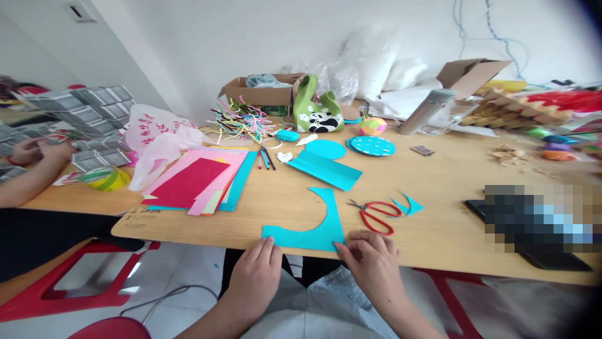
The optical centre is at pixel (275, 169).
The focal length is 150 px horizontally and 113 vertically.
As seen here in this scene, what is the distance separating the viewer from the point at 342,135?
0.62 metres

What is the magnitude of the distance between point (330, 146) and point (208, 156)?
0.46 m

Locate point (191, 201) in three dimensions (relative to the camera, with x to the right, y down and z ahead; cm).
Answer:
(-23.1, 11.8, 40.6)

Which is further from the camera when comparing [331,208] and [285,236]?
[331,208]

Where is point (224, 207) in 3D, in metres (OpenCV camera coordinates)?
(-0.130, 0.132, 0.380)

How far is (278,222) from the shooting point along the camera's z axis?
345 millimetres

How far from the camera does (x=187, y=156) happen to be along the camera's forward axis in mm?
553

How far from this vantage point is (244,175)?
0.47m

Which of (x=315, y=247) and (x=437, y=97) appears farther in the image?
(x=437, y=97)

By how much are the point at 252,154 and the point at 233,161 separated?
3.02 inches

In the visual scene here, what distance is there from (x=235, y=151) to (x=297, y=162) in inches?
9.50

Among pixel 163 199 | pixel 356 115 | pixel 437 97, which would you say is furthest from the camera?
pixel 356 115

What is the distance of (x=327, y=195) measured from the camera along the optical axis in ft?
1.30

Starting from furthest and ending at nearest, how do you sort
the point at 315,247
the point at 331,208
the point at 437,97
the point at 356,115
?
1. the point at 356,115
2. the point at 437,97
3. the point at 331,208
4. the point at 315,247

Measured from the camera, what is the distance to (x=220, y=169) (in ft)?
1.59

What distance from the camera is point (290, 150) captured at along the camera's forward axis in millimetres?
554

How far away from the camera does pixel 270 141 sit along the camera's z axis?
23.94 inches

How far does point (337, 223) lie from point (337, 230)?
0.070 feet

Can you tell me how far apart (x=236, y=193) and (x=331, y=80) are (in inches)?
34.43

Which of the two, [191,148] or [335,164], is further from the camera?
[191,148]

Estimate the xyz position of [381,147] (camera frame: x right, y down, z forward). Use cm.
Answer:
(38.2, -10.2, 52.9)

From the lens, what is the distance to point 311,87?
59.4 centimetres

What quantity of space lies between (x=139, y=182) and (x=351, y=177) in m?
0.62
